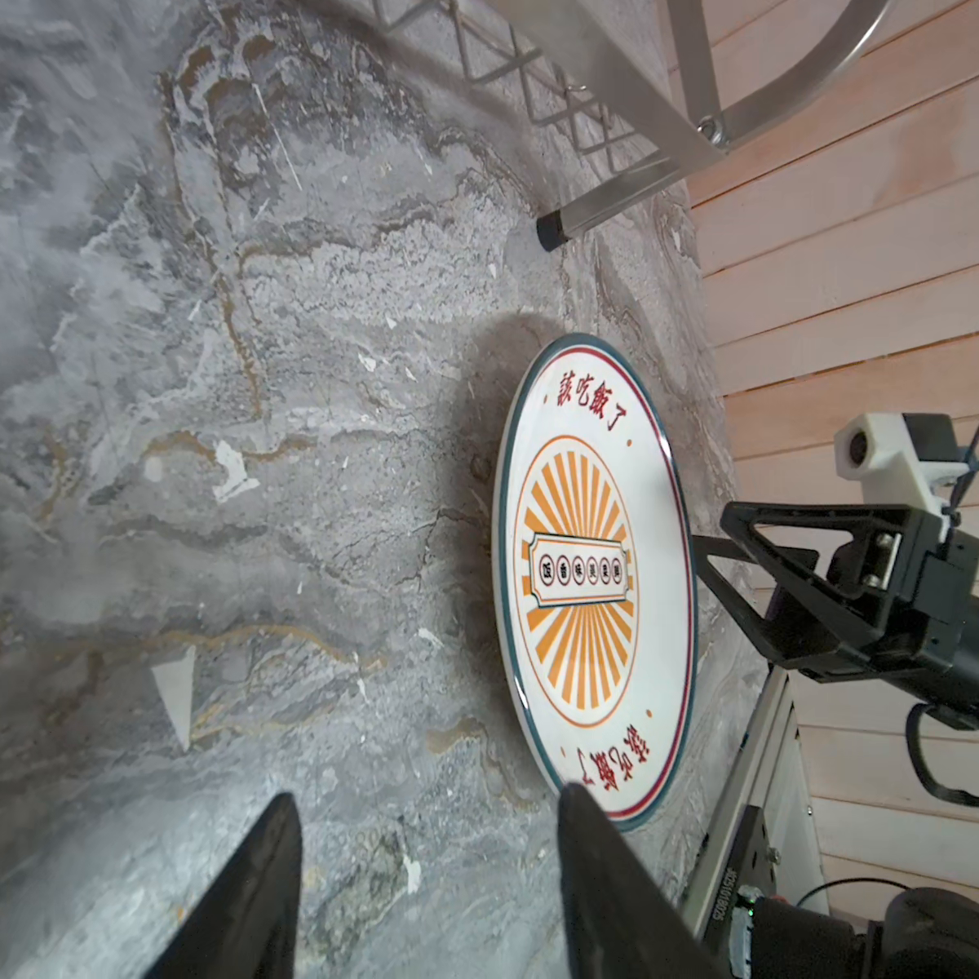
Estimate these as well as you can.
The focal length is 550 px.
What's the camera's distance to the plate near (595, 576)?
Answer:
26.3 cm
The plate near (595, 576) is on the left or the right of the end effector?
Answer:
right
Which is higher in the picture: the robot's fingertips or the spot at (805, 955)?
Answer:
the robot's fingertips
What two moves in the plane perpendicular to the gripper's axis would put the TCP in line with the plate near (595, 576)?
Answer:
7.8 cm right / 6.1 cm down
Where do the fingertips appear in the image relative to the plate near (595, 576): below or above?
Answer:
below
